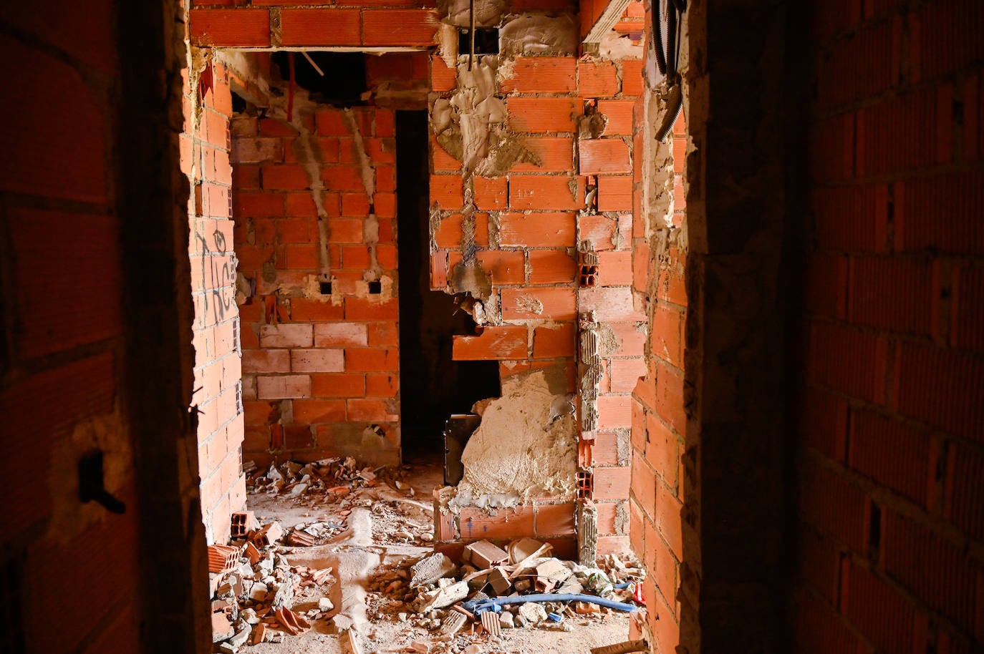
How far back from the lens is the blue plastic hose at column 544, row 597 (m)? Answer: 3.56m from the camera.
